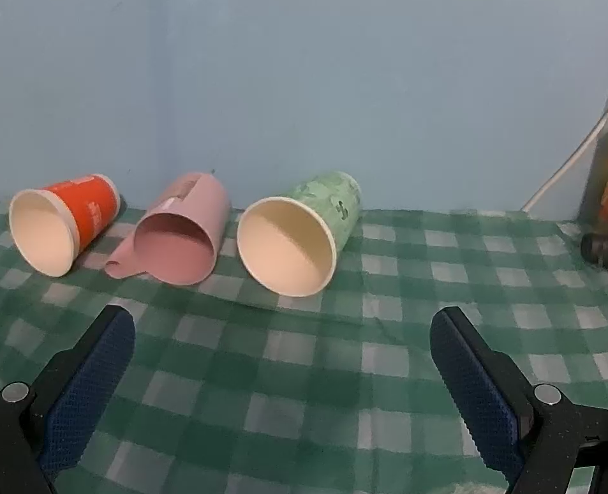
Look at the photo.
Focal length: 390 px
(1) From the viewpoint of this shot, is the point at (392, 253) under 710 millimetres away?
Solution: Yes.
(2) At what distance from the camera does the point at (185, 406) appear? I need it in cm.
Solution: 23.1 centimetres.
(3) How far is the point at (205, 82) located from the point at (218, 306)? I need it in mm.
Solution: 222 millimetres.
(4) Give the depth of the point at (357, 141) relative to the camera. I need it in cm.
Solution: 39.7 centimetres.
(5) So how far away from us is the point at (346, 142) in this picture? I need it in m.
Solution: 0.398 metres.
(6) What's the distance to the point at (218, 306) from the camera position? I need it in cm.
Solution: 31.2 centimetres.
